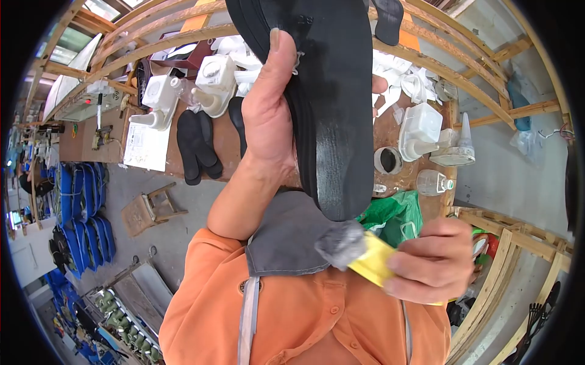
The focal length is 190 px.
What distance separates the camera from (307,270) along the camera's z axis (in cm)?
21.7

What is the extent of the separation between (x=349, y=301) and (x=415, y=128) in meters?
0.56

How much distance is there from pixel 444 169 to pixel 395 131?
0.939 ft

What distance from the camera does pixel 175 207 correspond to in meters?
1.30

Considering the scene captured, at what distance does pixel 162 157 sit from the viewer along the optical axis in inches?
24.19

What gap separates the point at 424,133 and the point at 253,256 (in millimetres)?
599

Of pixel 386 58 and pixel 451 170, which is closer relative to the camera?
pixel 386 58

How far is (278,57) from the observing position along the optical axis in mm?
95

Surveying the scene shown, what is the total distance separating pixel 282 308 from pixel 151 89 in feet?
2.48

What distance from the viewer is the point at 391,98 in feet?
1.86

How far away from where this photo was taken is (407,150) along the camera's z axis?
545 millimetres

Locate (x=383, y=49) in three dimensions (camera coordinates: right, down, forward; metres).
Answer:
(0.186, -0.284, 0.273)

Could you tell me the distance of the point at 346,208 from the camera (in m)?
0.15

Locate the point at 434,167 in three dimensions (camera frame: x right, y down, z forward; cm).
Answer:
(56.3, -8.5, 59.0)

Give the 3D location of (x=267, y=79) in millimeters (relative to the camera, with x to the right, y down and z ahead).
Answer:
(-16, -70, 106)

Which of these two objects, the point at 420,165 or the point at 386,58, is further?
the point at 420,165

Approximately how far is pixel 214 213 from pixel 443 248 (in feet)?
0.96

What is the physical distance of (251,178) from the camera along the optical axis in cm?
19.3

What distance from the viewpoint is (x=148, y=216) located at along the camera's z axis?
0.90 meters

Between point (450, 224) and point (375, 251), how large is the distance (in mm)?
76
